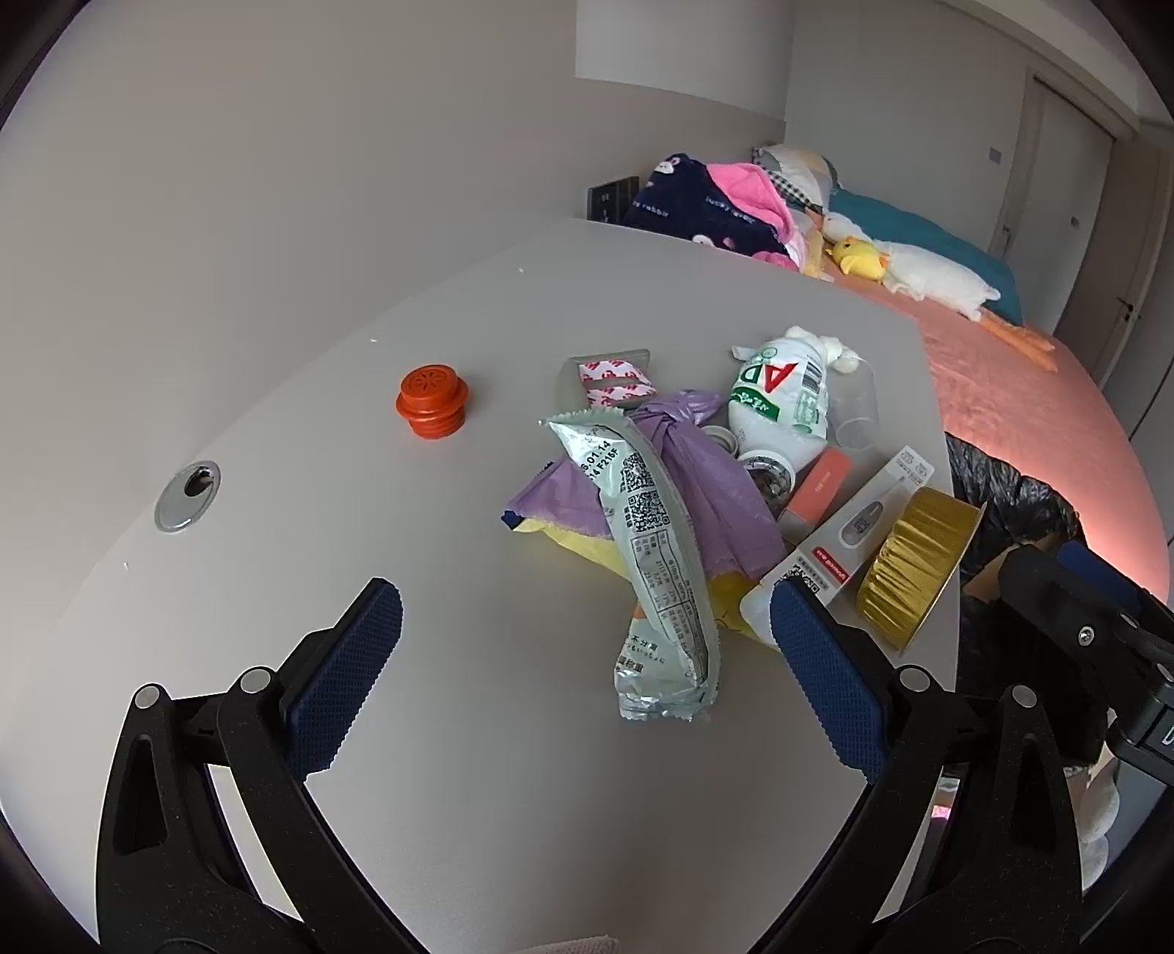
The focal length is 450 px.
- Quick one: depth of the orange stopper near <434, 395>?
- approx. 24.0 cm
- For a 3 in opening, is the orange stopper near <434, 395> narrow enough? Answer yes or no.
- yes
